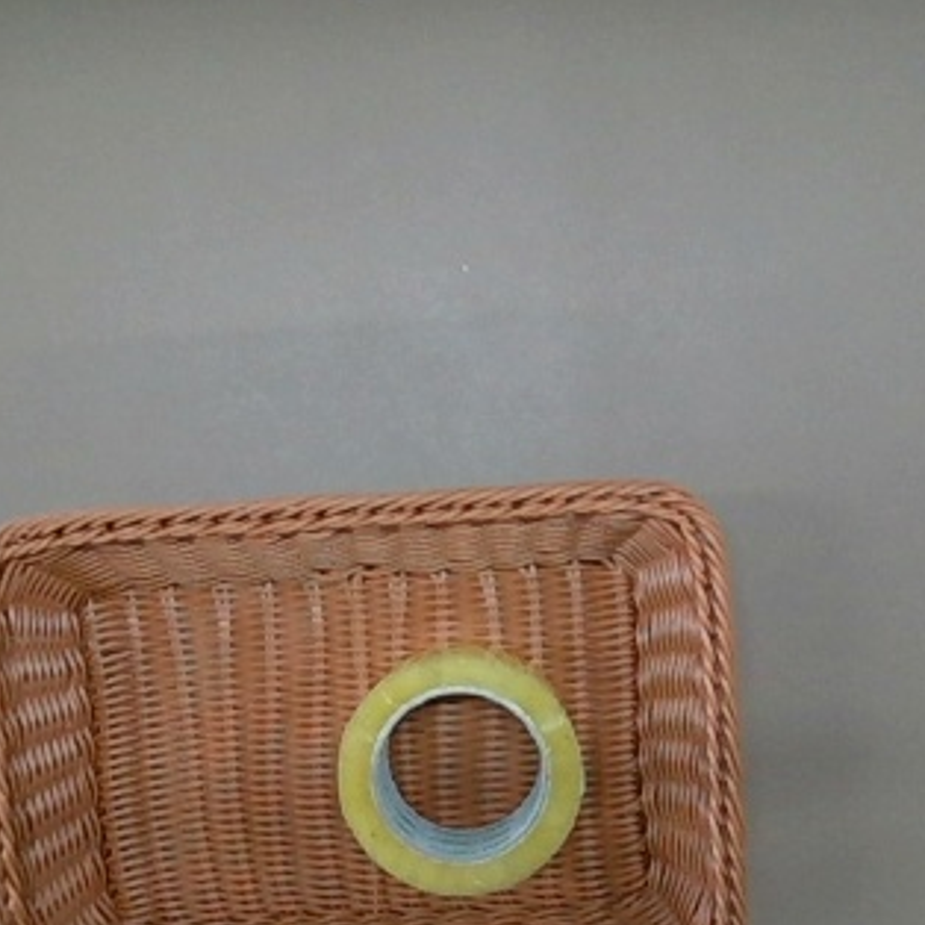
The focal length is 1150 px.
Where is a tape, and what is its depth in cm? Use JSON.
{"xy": [419, 852], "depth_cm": 52.0}
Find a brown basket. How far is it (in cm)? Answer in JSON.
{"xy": [172, 661], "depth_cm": 56.7}
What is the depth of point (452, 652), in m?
0.53
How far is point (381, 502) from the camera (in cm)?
50.2
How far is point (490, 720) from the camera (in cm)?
56.5
